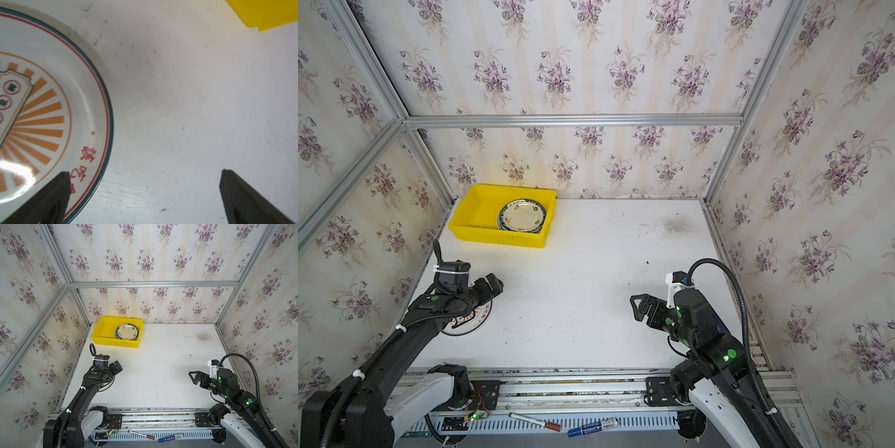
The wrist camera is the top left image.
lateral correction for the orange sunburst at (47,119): left
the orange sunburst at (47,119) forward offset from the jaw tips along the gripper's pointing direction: 5.2 centimeters
